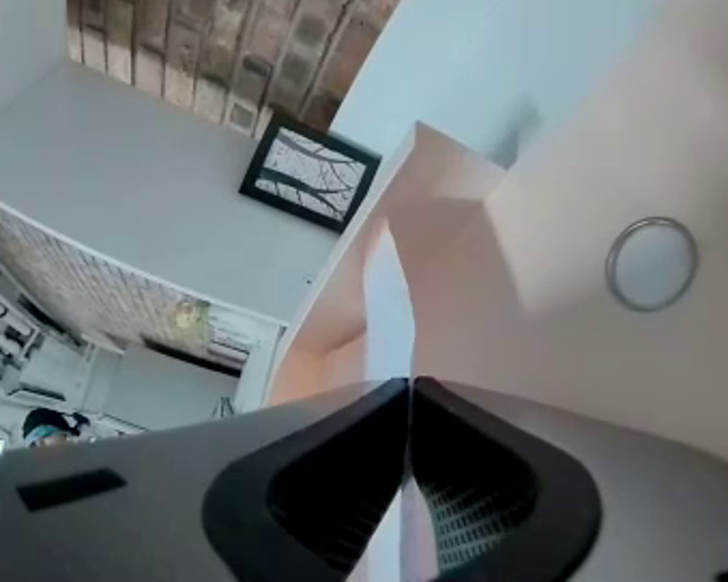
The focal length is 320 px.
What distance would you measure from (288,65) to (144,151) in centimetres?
22.6

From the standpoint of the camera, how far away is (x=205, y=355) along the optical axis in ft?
7.141

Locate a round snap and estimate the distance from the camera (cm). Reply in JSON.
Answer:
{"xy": [649, 263], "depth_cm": 7.3}

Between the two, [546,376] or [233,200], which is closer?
[546,376]

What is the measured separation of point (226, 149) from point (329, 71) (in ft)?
0.591

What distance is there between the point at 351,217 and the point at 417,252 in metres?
0.268

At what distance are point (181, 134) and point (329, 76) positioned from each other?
0.723ft

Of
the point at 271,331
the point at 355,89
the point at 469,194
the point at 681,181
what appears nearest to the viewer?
the point at 681,181

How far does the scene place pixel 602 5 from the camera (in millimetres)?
96

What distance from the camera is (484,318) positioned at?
13.7cm

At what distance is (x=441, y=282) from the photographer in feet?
0.577

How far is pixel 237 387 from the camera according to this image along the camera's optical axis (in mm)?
2258

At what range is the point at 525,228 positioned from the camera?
12.6 cm

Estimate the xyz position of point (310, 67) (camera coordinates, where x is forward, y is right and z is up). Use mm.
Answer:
(386, -85, 306)

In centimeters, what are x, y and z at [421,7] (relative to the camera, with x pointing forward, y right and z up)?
(23.3, 4.8, 27.0)

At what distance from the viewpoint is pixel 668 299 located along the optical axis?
0.066 meters

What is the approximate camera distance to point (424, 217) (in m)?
0.155

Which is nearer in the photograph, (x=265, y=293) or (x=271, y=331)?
(x=265, y=293)
